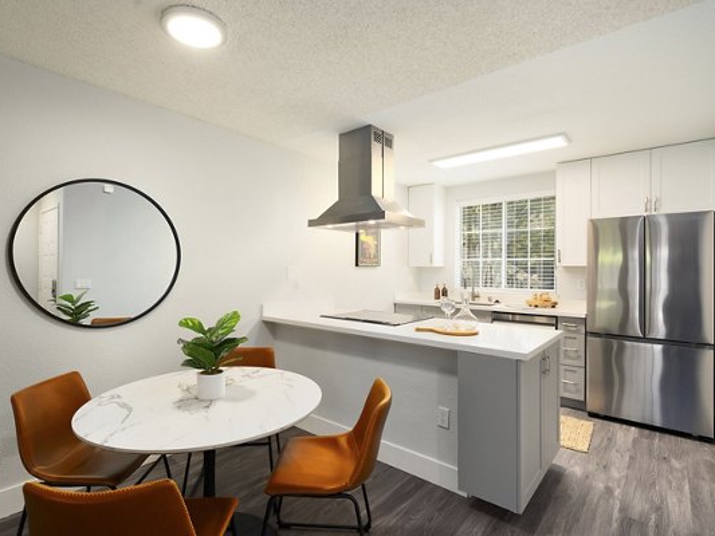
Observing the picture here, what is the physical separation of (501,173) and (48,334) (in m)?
4.59

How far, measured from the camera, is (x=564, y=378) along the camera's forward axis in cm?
386

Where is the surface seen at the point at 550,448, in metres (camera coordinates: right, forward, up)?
(1.22, 2.46, -1.14)

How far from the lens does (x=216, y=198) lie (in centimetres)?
306

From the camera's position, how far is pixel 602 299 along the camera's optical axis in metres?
3.57

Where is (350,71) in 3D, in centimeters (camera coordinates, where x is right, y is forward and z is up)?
(-4, 224, 116)

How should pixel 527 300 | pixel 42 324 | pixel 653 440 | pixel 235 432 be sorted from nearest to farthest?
pixel 235 432 → pixel 42 324 → pixel 653 440 → pixel 527 300

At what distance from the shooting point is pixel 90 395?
2142mm

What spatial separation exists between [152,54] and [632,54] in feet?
8.42

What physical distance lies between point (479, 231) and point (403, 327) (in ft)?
9.99

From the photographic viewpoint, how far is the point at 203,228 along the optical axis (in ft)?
9.71

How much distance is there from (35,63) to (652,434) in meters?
5.13

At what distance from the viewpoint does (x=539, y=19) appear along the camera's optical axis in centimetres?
178

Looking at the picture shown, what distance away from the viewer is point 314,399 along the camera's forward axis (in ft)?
5.71

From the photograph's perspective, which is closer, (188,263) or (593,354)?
(188,263)

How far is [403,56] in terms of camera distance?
209 centimetres

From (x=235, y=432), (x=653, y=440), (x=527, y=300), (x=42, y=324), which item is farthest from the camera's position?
(x=527, y=300)

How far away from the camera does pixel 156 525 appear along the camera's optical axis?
985 mm

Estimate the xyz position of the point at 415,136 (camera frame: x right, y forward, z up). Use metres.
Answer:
(0.50, 3.34, 1.15)

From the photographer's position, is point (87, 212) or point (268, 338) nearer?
point (87, 212)

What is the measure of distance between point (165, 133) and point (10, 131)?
0.90 meters

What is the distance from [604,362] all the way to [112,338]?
13.3ft

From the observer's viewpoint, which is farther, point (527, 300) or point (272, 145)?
point (527, 300)
